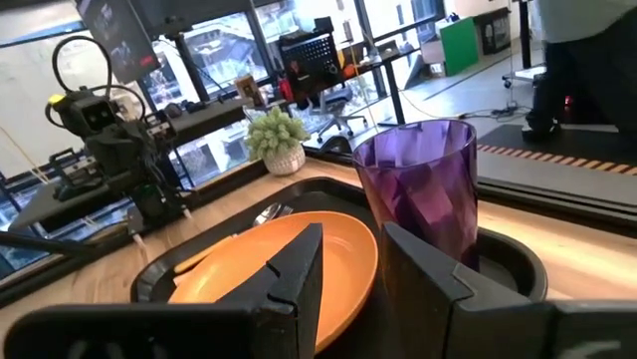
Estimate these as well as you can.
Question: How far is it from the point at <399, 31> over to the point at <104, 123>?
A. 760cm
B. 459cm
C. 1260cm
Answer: B

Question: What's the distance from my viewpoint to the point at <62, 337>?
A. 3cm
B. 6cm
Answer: A

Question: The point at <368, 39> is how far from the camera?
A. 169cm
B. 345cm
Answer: B

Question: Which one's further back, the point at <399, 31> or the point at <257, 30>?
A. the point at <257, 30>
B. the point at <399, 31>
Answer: B

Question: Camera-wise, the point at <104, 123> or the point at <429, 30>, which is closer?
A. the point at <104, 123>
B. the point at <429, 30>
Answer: A

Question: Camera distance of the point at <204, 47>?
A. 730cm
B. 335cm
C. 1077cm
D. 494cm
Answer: B

